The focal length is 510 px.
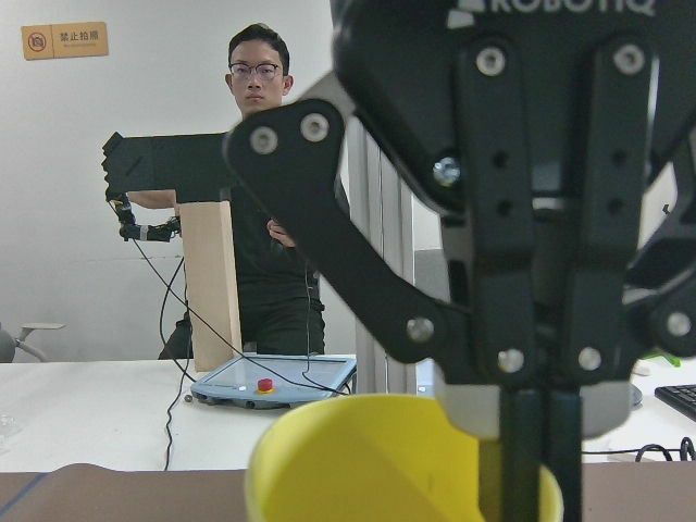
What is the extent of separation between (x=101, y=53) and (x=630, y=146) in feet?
8.738

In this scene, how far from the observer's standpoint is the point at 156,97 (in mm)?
2340

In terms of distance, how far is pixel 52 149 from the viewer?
2.402 m

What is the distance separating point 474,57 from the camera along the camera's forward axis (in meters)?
0.104

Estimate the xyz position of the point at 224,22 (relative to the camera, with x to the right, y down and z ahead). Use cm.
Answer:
(-55.7, -108.7, 227.3)

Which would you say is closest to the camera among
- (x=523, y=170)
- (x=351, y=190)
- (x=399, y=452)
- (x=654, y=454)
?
(x=523, y=170)

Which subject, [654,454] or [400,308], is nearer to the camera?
[400,308]

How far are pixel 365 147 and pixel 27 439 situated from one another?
829 mm

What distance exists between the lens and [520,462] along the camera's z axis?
126 mm

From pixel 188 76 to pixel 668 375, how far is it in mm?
2183

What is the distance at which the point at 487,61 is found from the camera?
104 millimetres

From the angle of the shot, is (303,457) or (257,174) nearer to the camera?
(257,174)

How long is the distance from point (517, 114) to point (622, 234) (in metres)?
0.035

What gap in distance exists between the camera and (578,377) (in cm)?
11.9

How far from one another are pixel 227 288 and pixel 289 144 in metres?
1.098

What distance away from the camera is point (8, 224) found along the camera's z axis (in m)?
2.476

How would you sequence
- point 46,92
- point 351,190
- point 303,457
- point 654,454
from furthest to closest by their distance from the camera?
point 46,92, point 654,454, point 351,190, point 303,457

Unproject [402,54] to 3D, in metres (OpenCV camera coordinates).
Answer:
(0.011, -0.044, 0.107)

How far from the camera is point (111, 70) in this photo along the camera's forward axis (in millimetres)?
2318

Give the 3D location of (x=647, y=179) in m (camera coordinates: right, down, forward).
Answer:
(0.067, -0.019, 0.113)

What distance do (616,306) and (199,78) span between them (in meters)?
2.482

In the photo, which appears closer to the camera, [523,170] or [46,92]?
[523,170]

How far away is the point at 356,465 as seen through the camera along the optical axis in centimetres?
20.7
